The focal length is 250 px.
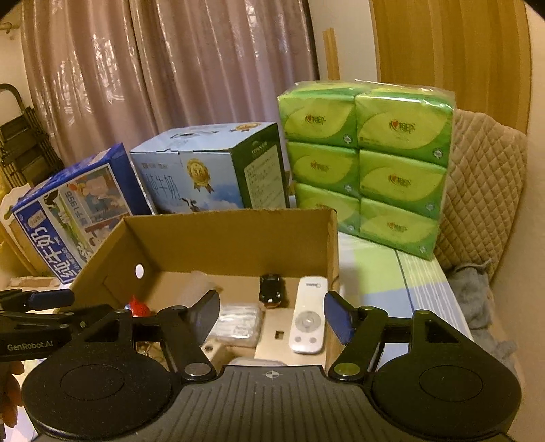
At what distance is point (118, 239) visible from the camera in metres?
0.35

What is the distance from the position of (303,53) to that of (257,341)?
1213 mm

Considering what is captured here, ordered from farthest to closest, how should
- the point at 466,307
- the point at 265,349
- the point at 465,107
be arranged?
the point at 466,307
the point at 465,107
the point at 265,349

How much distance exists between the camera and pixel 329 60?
2.235ft

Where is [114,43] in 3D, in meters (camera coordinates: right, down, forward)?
(-0.853, -1.038, 0.876)

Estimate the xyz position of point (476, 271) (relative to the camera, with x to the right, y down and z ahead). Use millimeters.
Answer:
(559, 100, 528)

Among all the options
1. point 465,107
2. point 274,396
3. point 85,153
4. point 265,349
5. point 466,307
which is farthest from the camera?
point 85,153

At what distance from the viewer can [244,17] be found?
0.85 metres

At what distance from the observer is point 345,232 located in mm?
438

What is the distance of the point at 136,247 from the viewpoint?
0.39 meters

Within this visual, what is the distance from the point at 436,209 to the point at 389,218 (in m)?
0.08

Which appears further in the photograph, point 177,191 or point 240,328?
point 177,191

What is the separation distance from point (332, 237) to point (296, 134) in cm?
20.0

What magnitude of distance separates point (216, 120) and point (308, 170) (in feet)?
3.40

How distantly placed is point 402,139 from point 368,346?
0.29m

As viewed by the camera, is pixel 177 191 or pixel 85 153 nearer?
pixel 177 191

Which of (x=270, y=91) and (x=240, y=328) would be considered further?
(x=270, y=91)

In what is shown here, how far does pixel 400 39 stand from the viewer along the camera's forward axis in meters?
0.33

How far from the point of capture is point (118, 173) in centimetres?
36.1

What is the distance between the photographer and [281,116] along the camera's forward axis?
0.37 meters

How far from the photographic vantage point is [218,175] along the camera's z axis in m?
0.34

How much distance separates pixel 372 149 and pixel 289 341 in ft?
0.89

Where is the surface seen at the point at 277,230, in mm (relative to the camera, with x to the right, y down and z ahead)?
(6, -6, 323)
